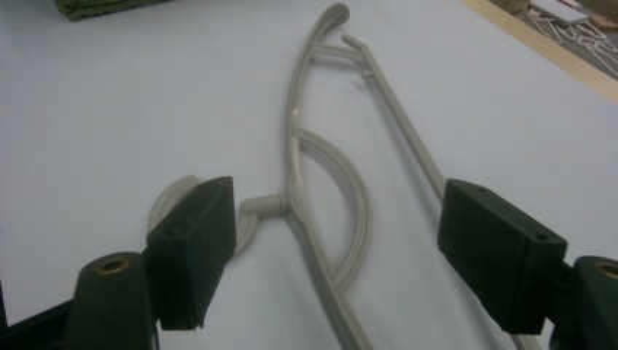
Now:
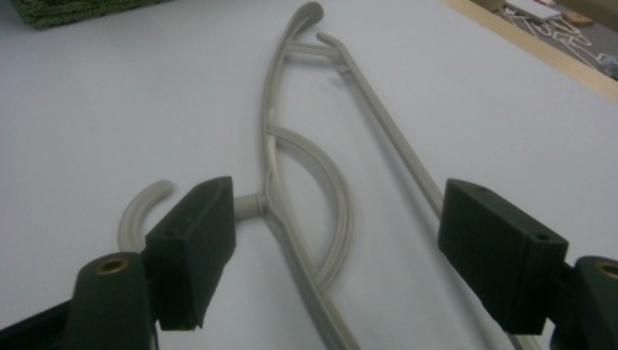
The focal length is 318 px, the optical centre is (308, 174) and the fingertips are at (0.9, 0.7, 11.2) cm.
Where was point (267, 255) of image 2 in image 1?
[287, 255]
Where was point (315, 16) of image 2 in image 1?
[341, 18]
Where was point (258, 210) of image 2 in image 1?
[281, 210]
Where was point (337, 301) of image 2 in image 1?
[353, 302]
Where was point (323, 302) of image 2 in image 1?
[340, 303]
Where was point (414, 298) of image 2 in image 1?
[426, 301]
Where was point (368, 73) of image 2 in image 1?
[390, 78]
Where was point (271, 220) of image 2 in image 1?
[293, 221]
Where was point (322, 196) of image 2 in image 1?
[342, 199]
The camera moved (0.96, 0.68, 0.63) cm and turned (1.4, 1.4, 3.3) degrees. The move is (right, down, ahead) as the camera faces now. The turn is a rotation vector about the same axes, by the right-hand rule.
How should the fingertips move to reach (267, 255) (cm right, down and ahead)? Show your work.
Match in image 1: (287, 255)
Lens distortion: small
Without the rotation = (287, 255) rotated by (-1.4, -1.4, -3.3) degrees = (284, 265)
Parallax in x = 284 - 267 = 17 px
Pixels from centre = 284 - 308 = -24 px
Depth = (focal length * move right - pixels from centre * move ahead) / parallax = (318 * 0.96 - (-24) * 0.63) / 17 = (305.28 - (-15.12)) / 17 = 320.4 / 17 = 18.8 cm
Right of the camera = (x - centre x) * depth / focal length = (267 - 308) * 18.8 / 318 = -2.4 cm
Down from the camera = (y - centre y) * depth / focal length = (255 - 174) * 18.8 / 318 = 4.8 cm
Offset = (right, down, depth) - fingertips = (-2.4, 4.8, 18.8) - (0.9, 0.7, 11.2) = (-3.3, 4.1, 7.6) cm
Between the fingers? no
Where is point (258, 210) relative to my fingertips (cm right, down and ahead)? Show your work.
Match in image 1: (281, 210)
Lens distortion: small
Without the rotation = (281, 210) rotated by (-1.4, -1.4, -3.3) degrees = (275, 220)
Parallax in x = 275 - 258 = 17 px
Pixels from centre = 275 - 308 = -33 px
Depth = (focal length * move right - pixels from centre * move ahead) / parallax = (318 * 0.96 - (-33) * 0.63) / 17 = (305.28 - (-20.79)) / 17 = 326.07 / 17 = 19.2 cm
Right of the camera = (x - centre x) * depth / focal length = (258 - 308) * 19.2 / 318 = -3.0 cm
Down from the camera = (y - centre y) * depth / focal length = (210 - 174) * 19.2 / 318 = 2.2 cm
Offset = (right, down, depth) - fingertips = (-3.0, 2.2, 19.2) - (0.9, 0.7, 11.2) = (-3.9, 1.5, 8.0) cm
Between the fingers? no
